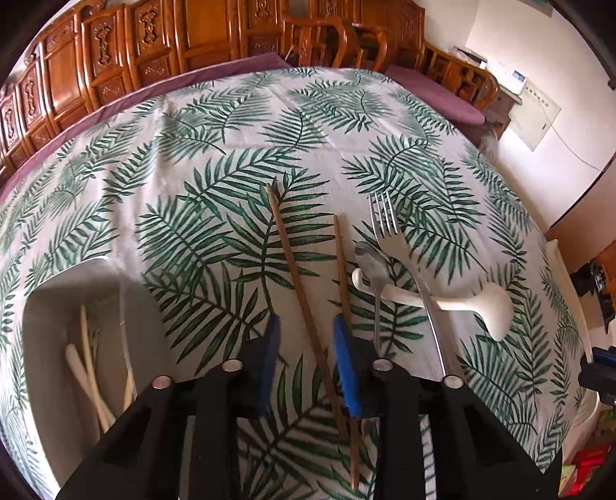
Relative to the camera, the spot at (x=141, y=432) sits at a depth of four centimetres.
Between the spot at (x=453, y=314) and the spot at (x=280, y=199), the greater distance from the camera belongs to the spot at (x=280, y=199).
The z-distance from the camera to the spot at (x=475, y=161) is twenty-nine centimetres.
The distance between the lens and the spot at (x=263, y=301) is sixteen centimetres.
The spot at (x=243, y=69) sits sixty-one centimetres from the camera.
